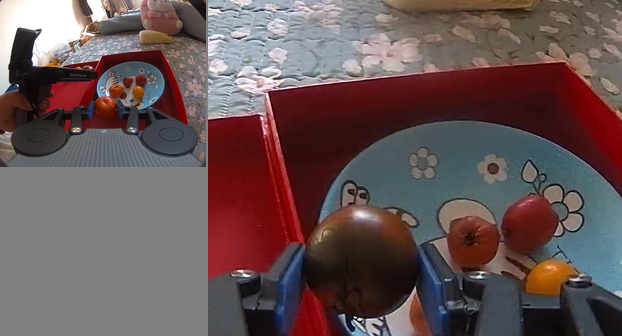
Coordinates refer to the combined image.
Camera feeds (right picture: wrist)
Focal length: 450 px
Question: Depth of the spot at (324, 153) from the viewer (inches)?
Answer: About 11.7 in.

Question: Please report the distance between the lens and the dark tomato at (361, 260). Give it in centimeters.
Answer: About 13.2 cm.

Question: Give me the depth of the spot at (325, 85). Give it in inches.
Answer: About 10.6 in.

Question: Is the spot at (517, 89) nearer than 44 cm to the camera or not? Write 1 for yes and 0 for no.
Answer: 1

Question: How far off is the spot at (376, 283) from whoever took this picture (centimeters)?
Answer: About 13.2 cm.

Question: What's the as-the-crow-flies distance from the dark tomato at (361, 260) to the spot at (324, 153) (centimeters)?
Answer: About 17.5 cm.

